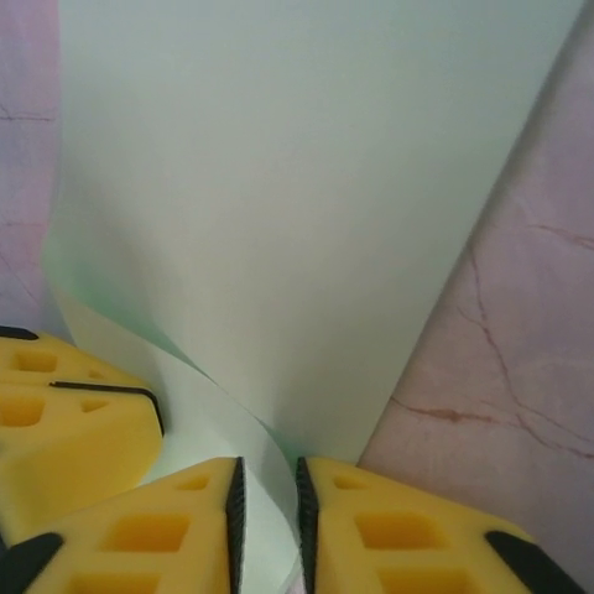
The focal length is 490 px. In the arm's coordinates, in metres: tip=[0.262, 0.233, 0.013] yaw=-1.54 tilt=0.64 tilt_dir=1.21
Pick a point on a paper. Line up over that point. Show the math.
Paper: pixel (282, 186)
Spot straight below the gripper: (283, 471)
Error right in the image ≈ 0.001 m
Error up in the image ≈ 0.055 m
Image right, in the arm's axes = (cos(yaw), sin(yaw)) = (cos(-1.54), sin(-1.54)) = (0.031, -1.000)
Image up, in the arm's axes = (-sin(yaw), cos(yaw)) = (1.000, 0.031)
Move = error right × image right + error up × image up = 0.001 × (0.031, -1.000) + 0.055 × (1.000, 0.031) = (0.055, 0.001) m
Target = tip + move = (0.262, 0.233) + (0.055, 0.001) = (0.317, 0.234) m
Length of the move = √(0.055² + 0.001²) = 0.055 m
Lined up before moving (within 0.02 m)? 0.055 ≥ 0.02, so no
